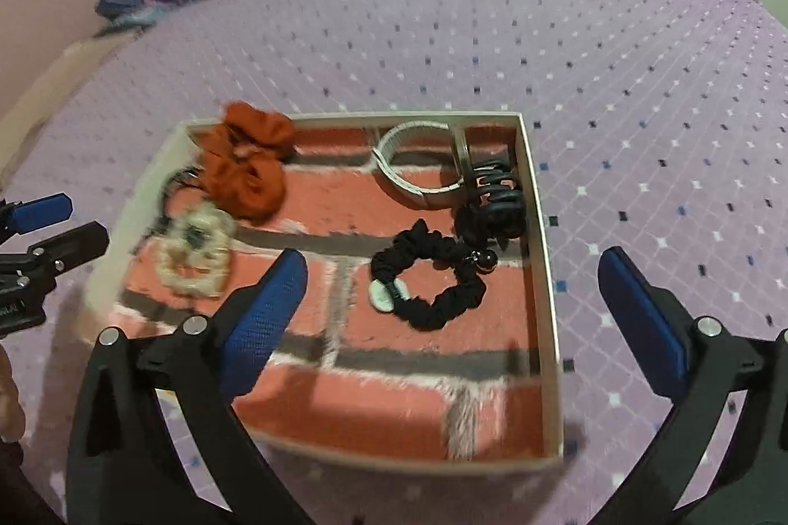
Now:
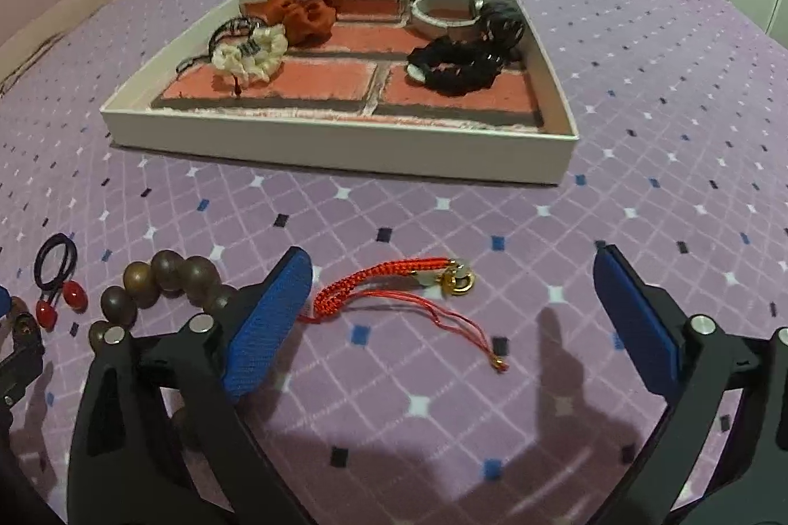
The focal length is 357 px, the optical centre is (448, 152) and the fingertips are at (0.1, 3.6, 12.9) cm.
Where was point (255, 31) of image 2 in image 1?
[196, 213]
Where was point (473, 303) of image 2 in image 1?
out of view
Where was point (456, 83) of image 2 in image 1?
[431, 316]
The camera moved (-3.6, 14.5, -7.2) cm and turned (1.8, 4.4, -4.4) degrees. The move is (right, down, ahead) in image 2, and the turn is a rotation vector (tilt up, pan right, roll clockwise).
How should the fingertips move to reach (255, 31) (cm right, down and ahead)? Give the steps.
Same point in image 1: (196, 213)
Lens distortion: too large to triangulate
Depth ≈ 27.0 cm
Right of the camera ≈ -17.2 cm
Down from the camera ≈ -10.7 cm
From the fingertips = (right, down, depth) - fingertips = (-17.2, -10.7, 27.0) - (0.1, 3.6, 12.9) = (-17.3, -14.3, 14.1) cm
Would closing now pinch that exact spot? no
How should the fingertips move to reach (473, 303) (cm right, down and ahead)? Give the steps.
Same point in image 1: out of view, so can't triangulate
Depth ≈ 13.6 cm
Right of the camera ≈ 1.0 cm
Down from the camera ≈ 6.2 cm
From the fingertips = (right, down, depth) - fingertips = (1.0, 6.2, 13.6) - (0.1, 3.6, 12.9) = (0.9, 2.6, 0.7) cm
Would closing now pinch that exact spot? no
